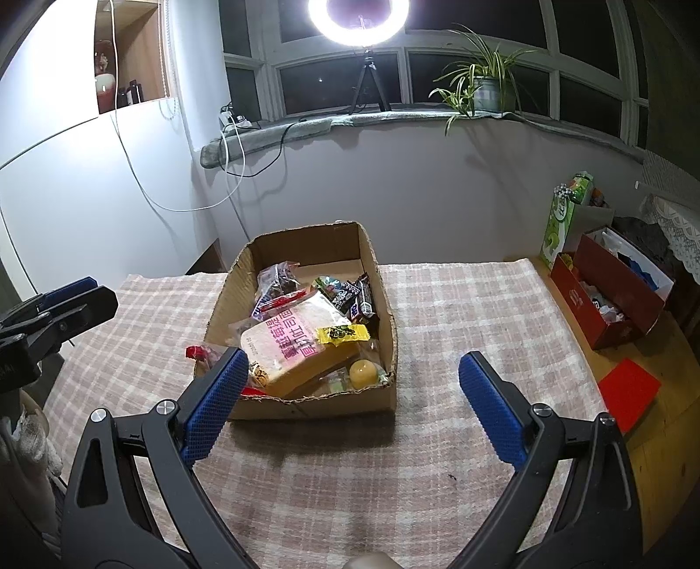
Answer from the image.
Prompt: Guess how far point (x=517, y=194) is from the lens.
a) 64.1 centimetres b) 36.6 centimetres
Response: a)

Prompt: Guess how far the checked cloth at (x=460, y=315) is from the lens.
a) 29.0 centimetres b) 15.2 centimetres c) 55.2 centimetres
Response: a)

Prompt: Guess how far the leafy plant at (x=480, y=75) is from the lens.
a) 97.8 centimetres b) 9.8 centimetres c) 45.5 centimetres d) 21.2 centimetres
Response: c)

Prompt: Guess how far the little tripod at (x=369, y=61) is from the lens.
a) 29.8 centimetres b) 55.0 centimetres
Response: b)

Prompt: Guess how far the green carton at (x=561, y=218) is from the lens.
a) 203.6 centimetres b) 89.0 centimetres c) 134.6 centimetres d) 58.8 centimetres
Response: d)

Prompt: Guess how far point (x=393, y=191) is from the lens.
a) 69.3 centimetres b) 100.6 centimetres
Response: a)

